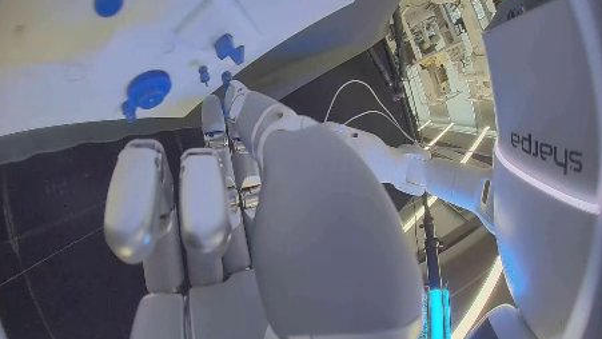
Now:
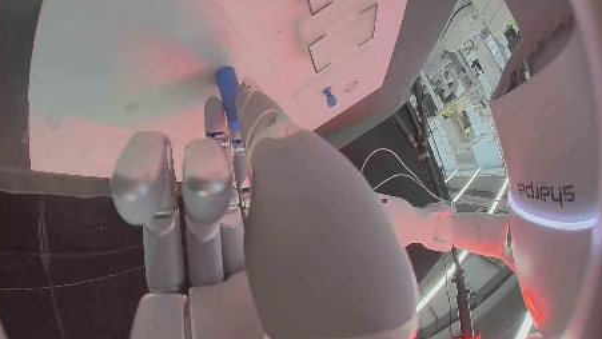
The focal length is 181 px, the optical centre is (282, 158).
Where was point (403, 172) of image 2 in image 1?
[377, 109]
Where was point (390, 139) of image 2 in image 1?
[364, 72]
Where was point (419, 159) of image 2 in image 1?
[394, 100]
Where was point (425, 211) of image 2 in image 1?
[398, 151]
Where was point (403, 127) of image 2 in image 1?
[379, 64]
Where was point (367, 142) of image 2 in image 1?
[339, 75]
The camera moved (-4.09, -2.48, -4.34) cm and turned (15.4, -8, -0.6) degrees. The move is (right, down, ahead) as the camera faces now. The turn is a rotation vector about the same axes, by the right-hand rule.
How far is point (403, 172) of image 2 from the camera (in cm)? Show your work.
Match in image 1: (377, 109)
Lens distortion: too large to triangulate
Depth by eye ≈ 66.6 cm
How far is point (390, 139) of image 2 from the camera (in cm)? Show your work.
Match in image 1: (364, 72)
Lens distortion: too large to triangulate
Depth by eye ≈ 70.4 cm
